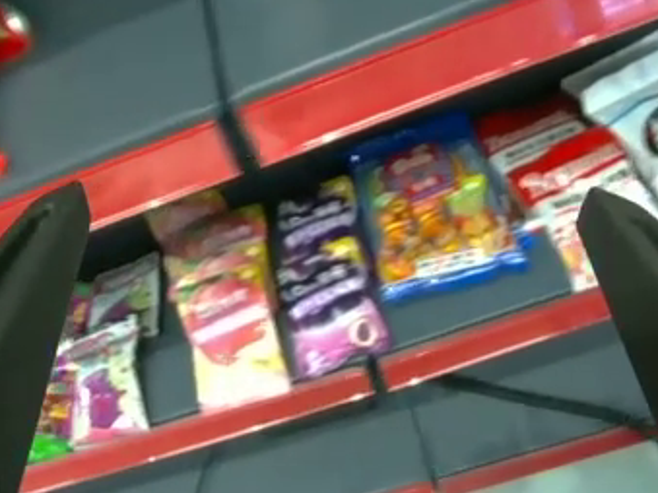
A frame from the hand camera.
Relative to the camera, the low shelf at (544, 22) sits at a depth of 37.6 centimeters.
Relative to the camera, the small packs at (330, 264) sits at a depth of 78.8 centimeters.
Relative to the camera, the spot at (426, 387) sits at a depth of 109.1 centimeters.
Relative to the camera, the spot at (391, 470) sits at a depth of 103.9 centimeters.
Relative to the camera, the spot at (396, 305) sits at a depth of 74.3 centimeters.
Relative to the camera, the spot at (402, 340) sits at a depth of 72.4 centimeters.
